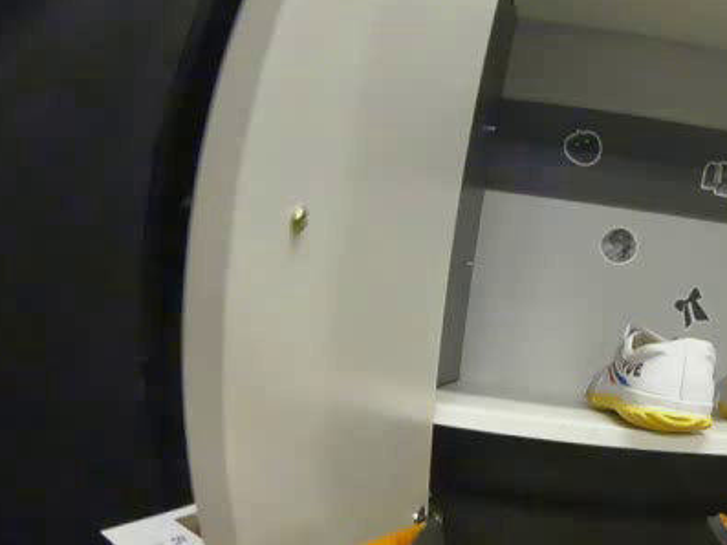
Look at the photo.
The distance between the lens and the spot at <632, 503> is 0.571m.
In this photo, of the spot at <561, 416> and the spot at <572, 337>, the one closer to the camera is the spot at <561, 416>.
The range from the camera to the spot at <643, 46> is 0.524m.
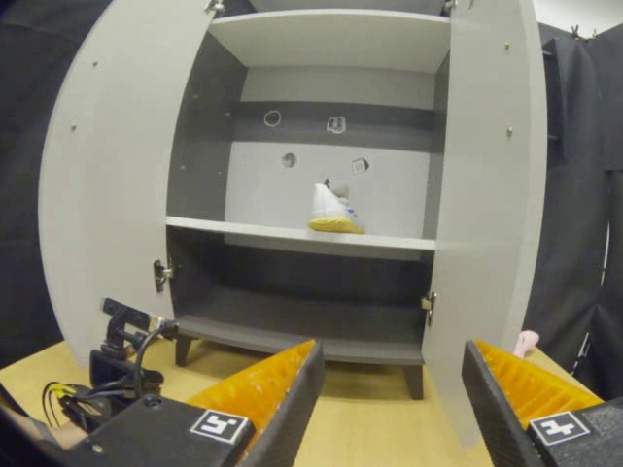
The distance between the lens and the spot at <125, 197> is 0.413m.
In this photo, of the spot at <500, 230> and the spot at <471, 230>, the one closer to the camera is the spot at <500, 230>.
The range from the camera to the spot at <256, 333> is 0.517m.
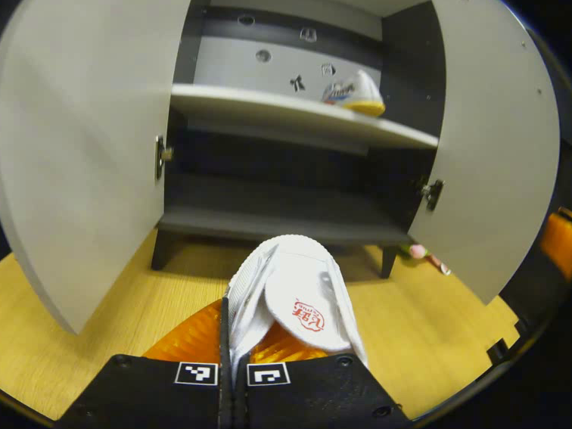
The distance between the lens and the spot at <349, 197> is 0.583m.
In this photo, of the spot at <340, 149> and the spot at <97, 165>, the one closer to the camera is the spot at <97, 165>.
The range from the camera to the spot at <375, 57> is 0.488m.
